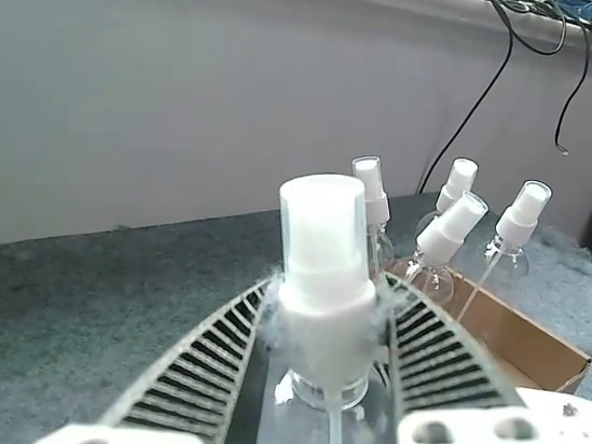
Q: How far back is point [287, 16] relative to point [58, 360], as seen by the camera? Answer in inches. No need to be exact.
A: 8
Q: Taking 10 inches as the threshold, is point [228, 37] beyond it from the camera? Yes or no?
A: yes
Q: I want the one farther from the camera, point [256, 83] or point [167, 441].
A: point [256, 83]
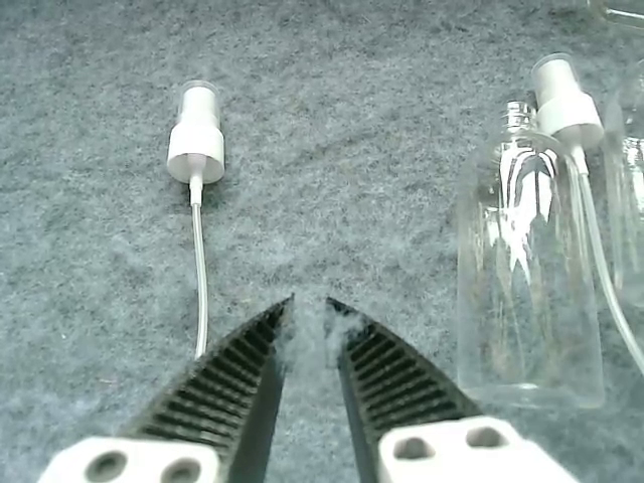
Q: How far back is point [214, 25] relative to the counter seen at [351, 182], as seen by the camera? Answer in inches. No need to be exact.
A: 2
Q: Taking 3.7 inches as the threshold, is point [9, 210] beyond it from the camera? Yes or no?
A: yes
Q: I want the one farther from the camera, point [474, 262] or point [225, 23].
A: point [225, 23]
